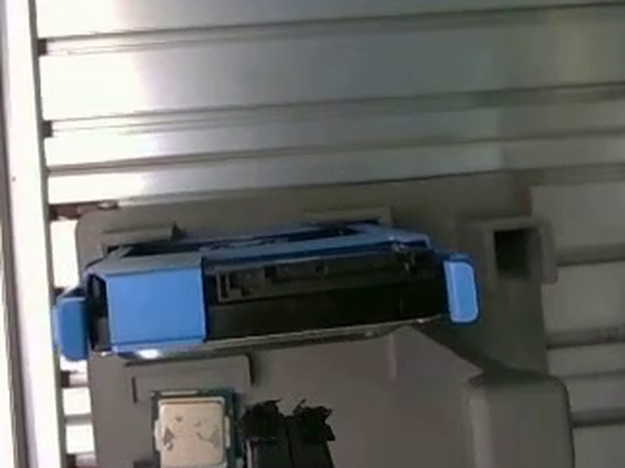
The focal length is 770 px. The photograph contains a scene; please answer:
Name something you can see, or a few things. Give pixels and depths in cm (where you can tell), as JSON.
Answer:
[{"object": "gray holder", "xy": [459, 420]}, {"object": "disk", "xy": [275, 292], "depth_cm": 21.4}]

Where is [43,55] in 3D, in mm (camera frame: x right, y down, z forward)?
(-129, -86, 350)

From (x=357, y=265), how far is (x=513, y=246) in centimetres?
16.2

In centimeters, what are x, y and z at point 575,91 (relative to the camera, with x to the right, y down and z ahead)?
(12.8, -7.0, 38.5)

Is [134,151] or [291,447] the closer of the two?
[291,447]

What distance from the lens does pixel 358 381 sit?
372mm

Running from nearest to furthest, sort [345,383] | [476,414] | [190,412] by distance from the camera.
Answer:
[476,414] < [190,412] < [345,383]

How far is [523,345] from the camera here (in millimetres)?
384

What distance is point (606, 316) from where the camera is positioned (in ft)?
1.29

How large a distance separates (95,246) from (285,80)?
0.12m

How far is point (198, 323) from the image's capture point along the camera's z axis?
20.7 cm

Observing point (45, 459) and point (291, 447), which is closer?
point (291, 447)

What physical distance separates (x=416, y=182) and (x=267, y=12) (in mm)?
108

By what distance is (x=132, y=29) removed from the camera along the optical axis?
35.3cm

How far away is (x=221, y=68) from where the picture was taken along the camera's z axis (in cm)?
36.0

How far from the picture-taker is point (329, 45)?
14.44 inches

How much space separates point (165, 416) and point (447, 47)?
0.720ft

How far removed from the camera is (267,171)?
0.37 meters
